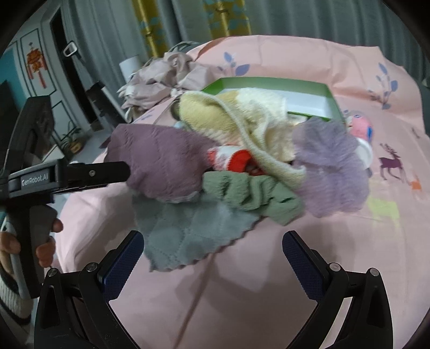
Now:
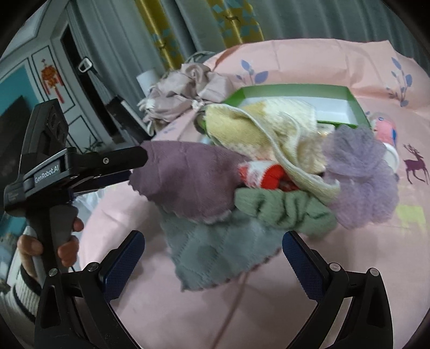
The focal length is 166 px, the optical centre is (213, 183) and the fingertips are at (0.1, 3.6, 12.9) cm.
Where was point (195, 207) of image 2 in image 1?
[163, 187]
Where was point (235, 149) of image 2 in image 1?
[206, 134]
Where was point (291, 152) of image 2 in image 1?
[260, 139]
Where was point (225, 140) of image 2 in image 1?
[197, 125]
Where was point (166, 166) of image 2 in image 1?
[138, 147]
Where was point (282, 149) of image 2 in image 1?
[251, 135]
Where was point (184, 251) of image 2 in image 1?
[153, 232]
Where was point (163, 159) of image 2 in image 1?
[136, 141]
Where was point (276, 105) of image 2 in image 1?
[248, 94]
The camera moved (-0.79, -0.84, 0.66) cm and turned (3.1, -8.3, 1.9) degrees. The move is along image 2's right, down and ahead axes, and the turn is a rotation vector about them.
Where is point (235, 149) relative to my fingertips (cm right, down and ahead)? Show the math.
Same point in image 1: (206, 134)
Lens distortion: small
Without the rotation = (206, 134) rotated by (-3.1, 8.3, -1.9) degrees = (229, 143)
Shift in x = 229 - 235 = -6 px, too small to triangulate
Depth ≈ 17.9 cm
Right of the camera = (x - centre x) × depth / focal length = (235 - 213) × 17.9 / 166 = 2.4 cm
Down from the camera = (y - centre y) × depth / focal length = (149 - 183) × 17.9 / 166 = -3.7 cm
Offset = (right, down, depth) - fingertips = (2.4, -3.7, 17.9) - (0.1, 3.6, 12.9) = (2.3, -7.3, 5.0) cm
Would closing now pinch that exact spot? no
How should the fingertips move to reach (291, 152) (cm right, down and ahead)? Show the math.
Same point in image 1: (260, 139)
Lens distortion: small
Without the rotation = (260, 139) rotated by (-3.1, 8.3, -1.9) degrees = (285, 144)
Shift in y = 144 - 152 = -8 px, too small to triangulate
Depth ≈ 14.1 cm
Right of the camera ≈ 7.3 cm
Down from the camera ≈ -2.9 cm
Offset = (right, down, depth) - fingertips = (7.3, -2.9, 14.1) - (0.1, 3.6, 12.9) = (7.2, -6.5, 1.2) cm
Would closing now pinch that exact spot? no
